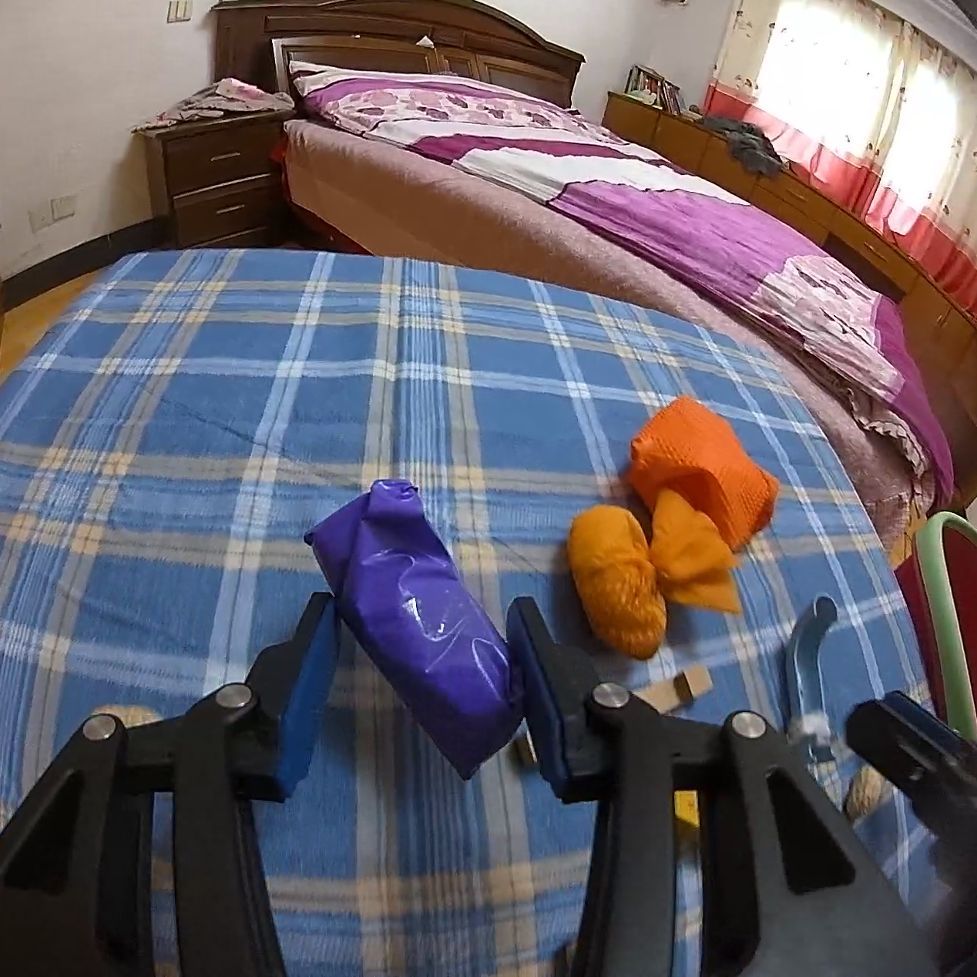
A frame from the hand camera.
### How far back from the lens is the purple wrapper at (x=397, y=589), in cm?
It's about 10.8 cm away.

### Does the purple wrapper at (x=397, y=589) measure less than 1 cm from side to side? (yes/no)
no

